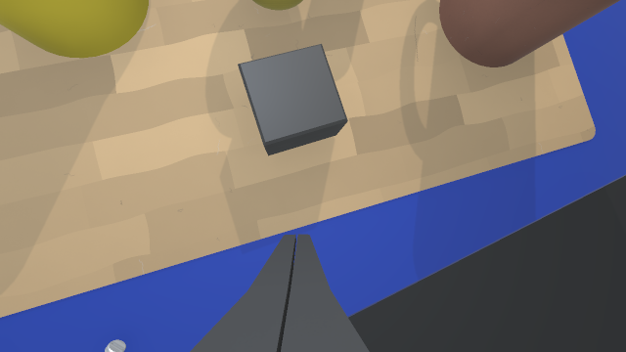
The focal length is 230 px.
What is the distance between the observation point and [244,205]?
154 millimetres

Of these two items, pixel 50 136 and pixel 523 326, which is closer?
pixel 50 136

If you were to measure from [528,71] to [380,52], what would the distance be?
0.125 meters

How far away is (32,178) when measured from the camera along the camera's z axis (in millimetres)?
141

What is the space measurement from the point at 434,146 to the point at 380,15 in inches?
4.25

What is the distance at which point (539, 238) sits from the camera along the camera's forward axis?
106.3 cm

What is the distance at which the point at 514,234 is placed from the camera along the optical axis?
41.35 inches

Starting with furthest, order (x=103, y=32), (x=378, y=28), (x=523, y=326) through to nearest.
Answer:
1. (x=523, y=326)
2. (x=378, y=28)
3. (x=103, y=32)

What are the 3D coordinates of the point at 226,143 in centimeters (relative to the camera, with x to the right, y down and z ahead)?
(-5.8, -2.2, 15.6)

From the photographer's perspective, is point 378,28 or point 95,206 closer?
point 95,206

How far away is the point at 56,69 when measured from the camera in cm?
14.7

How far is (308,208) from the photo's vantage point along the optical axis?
0.519 ft

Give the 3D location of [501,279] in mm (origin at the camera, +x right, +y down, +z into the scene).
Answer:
(834, 457, 1025)

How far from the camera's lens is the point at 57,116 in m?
0.145

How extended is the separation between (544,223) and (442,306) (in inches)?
24.61

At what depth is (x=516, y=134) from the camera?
0.181 m

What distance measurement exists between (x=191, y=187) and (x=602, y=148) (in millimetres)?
321
